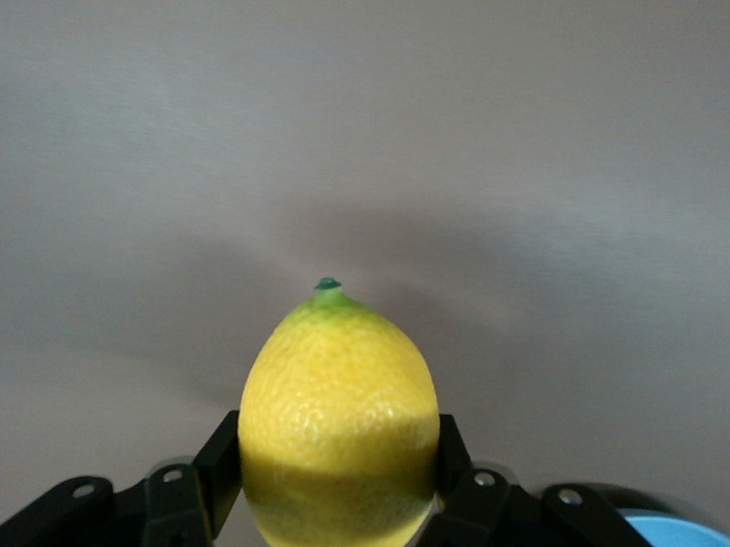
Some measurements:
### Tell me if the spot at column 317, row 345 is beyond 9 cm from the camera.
Yep.

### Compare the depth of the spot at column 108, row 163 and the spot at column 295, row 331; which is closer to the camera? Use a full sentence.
When the spot at column 108, row 163 and the spot at column 295, row 331 are compared by distance to the camera, the closer is the spot at column 295, row 331.

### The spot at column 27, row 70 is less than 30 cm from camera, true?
Yep.

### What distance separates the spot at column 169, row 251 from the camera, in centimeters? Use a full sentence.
The spot at column 169, row 251 is at a depth of 21.8 cm.

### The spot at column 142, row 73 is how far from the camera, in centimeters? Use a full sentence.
The camera's distance to the spot at column 142, row 73 comes out to 20.2 cm.

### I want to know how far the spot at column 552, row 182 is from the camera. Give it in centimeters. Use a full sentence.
The spot at column 552, row 182 appears at a camera distance of 22.5 cm.

